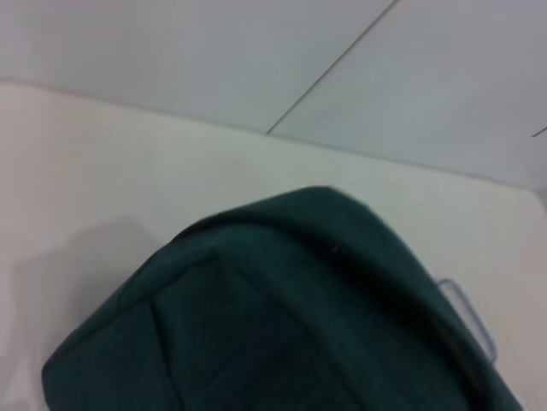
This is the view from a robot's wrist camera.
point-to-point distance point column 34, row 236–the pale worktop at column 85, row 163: 7.4 cm
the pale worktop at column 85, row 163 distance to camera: 39.3 cm
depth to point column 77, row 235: 36.2 cm
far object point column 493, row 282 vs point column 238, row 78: point column 493, row 282
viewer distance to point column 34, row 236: 34.3 cm
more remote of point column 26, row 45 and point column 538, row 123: point column 538, row 123
